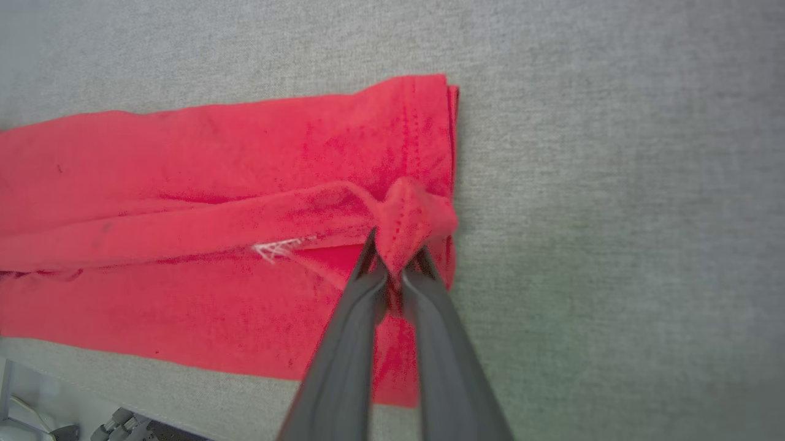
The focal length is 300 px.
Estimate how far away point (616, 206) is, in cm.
10.4
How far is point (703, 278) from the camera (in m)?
0.095
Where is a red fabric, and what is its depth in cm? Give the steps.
Pixel: (145, 196)
Opposite edges: (228, 105), (228, 371)
Size in pixels = 371 - 105 = 266 px
Real size ≈ 13.1 cm
Distance from the camera = focal length * real size / size in pixels = 300 * 13.1 / 266 = 14.8 cm
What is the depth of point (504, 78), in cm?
11.8
